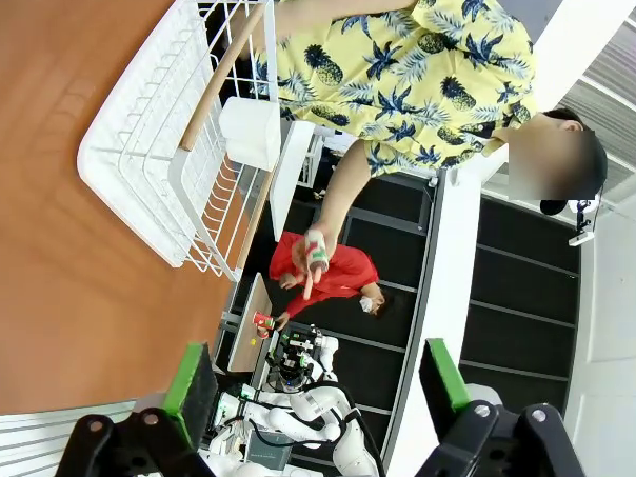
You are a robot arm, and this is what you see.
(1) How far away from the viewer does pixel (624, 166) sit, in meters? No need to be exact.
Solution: 2.83 meters.
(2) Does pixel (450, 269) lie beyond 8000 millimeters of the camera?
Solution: No.
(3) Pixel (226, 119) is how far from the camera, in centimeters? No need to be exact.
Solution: 69 centimeters.
